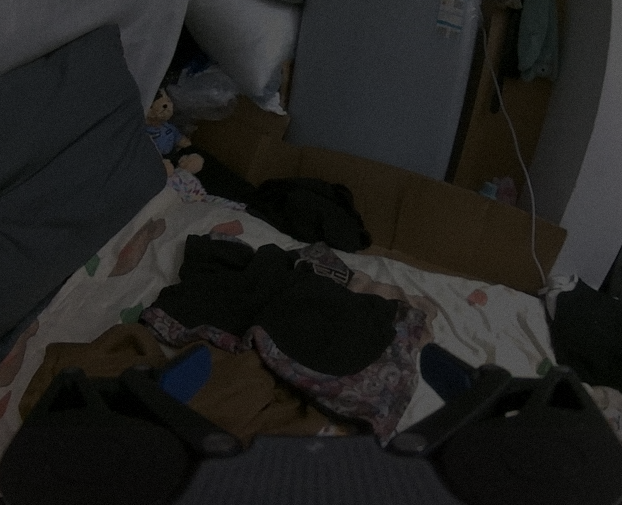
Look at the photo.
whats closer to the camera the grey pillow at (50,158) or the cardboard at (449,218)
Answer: the grey pillow
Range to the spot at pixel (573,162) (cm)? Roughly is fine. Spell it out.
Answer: sixty centimetres
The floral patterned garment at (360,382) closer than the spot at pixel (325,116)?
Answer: yes
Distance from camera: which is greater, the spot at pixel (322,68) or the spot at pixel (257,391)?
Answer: the spot at pixel (322,68)
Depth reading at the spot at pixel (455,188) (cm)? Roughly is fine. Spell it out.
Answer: seventy-four centimetres
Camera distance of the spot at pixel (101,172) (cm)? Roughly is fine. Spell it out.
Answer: fifty-three centimetres
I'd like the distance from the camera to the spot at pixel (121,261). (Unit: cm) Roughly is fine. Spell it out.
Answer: fifty-nine centimetres
